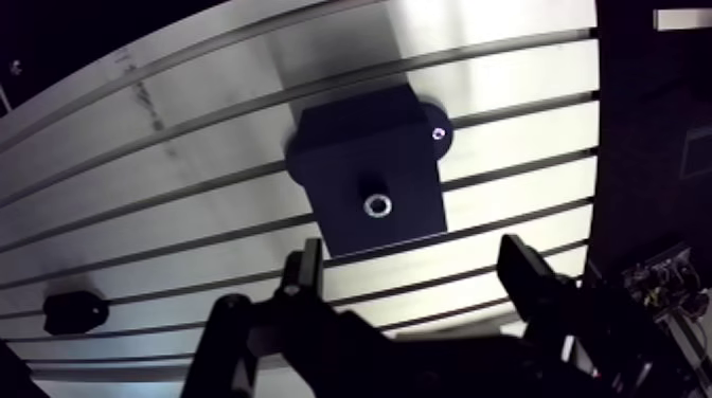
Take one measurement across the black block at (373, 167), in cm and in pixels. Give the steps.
Physical size ≈ 9.6 cm
Edge pixels: (357, 96), (391, 243)
Size in the image = √((391 − 357)² + (243 − 96)²) = 151 px
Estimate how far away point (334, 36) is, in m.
0.24
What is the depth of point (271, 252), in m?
0.34
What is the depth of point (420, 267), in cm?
35.0
